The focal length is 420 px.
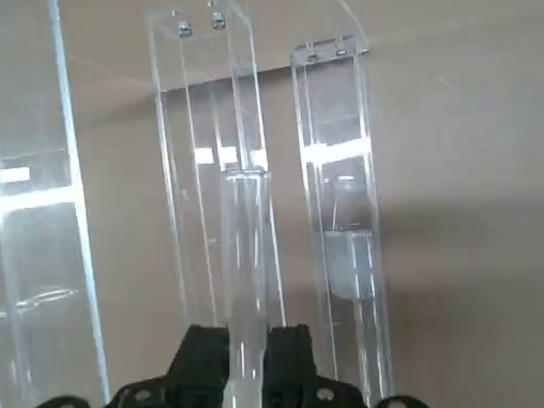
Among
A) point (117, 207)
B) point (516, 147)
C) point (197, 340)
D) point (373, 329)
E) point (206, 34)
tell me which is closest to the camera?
point (197, 340)

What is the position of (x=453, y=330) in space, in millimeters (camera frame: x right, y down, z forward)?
(125, 87, 279)

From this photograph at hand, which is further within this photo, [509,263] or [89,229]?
[89,229]

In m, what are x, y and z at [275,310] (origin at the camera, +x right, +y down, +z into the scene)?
(0.003, 0.081, 0.313)

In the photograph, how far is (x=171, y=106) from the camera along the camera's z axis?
32.8 cm

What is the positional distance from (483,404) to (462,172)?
6.26 inches

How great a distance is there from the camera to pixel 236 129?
0.314 metres

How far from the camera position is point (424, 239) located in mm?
282

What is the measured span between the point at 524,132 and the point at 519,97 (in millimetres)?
22

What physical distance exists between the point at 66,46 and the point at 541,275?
1.314ft

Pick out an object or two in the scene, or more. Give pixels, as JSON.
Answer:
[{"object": "thermometer", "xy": [244, 265]}]

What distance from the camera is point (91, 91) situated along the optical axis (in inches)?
13.70

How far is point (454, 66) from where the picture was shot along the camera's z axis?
0.891 ft

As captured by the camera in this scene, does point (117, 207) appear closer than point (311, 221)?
No

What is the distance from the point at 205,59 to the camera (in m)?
0.318

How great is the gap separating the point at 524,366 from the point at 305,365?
0.229m

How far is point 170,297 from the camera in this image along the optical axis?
33.7 cm

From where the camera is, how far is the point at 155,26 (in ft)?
1.079
